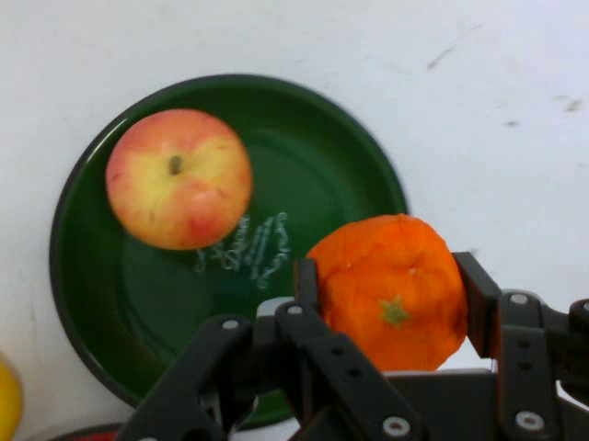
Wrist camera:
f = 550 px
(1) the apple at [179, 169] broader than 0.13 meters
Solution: No.
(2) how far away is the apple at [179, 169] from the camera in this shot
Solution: 0.306 meters.
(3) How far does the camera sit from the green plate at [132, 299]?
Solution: 0.356 meters.
